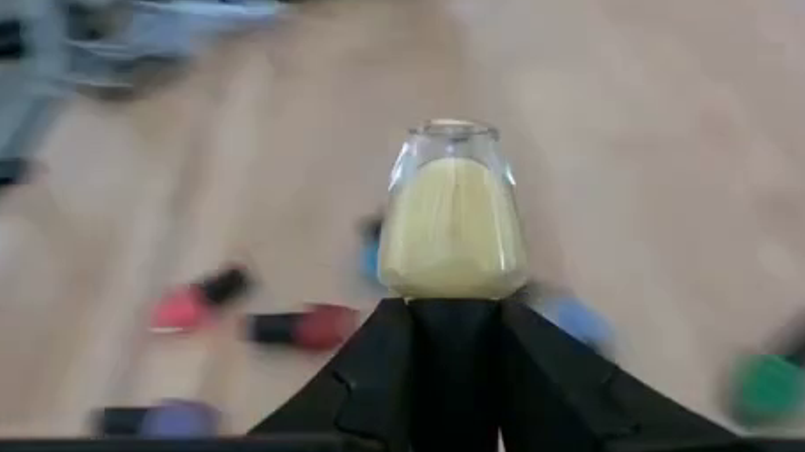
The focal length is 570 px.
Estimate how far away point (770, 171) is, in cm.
31.8
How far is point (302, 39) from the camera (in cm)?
53.9
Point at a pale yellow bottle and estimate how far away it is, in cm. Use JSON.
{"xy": [453, 229], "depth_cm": 9.8}
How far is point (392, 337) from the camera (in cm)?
8.6
